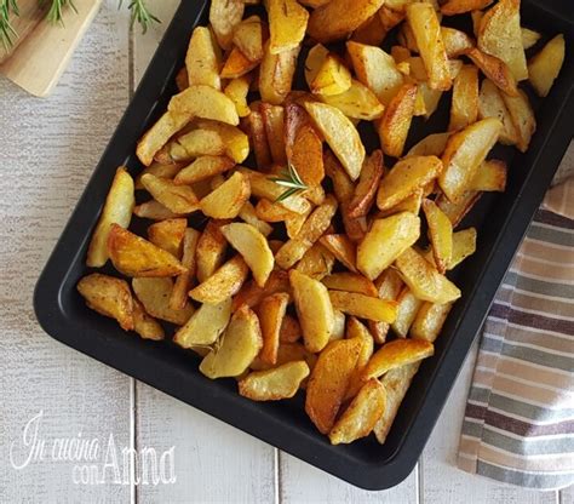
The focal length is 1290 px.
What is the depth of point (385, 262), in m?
0.877
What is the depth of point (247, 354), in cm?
87.5
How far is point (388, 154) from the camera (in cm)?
89.9
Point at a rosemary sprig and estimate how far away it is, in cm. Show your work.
Location: (290, 183)
Edges: (285, 199), (293, 166)
Size in the image = √((293 − 285)² + (199 − 166)²) = 34 px
True size ≈ 2.3 cm
Distance = focal length × true size / size in the image = 1290 × 2.3 / 34 = 87.3 cm
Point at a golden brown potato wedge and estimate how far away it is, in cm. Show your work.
Location: (112, 216)
Edges: (92, 267), (128, 173)
Size in the image = √((128 − 92)² + (267 − 173)²) = 101 px
True size ≈ 6.9 cm
Distance = focal length × true size / size in the image = 1290 × 6.9 / 101 = 88.1 cm
